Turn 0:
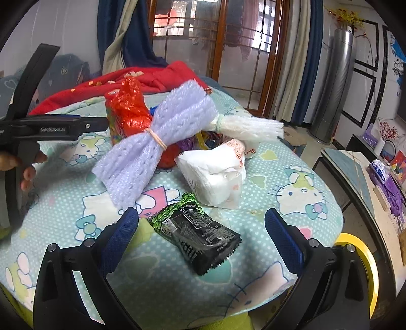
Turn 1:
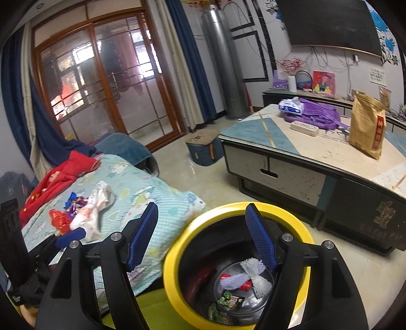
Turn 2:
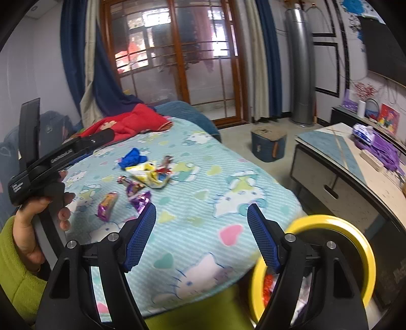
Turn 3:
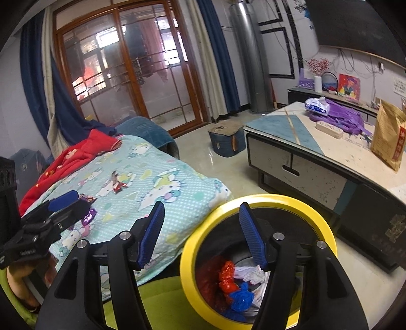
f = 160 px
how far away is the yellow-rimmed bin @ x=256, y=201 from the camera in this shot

30.3 centimeters

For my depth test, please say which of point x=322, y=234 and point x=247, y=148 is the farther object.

point x=247, y=148

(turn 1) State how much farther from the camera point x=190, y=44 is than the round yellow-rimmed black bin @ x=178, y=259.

136.8 centimeters

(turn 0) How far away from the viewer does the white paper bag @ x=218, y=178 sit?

14.5 centimeters

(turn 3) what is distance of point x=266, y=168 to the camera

83.9 centimeters

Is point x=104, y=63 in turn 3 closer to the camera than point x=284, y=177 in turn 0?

no

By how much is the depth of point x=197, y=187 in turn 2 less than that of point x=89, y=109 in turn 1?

114.7 centimeters

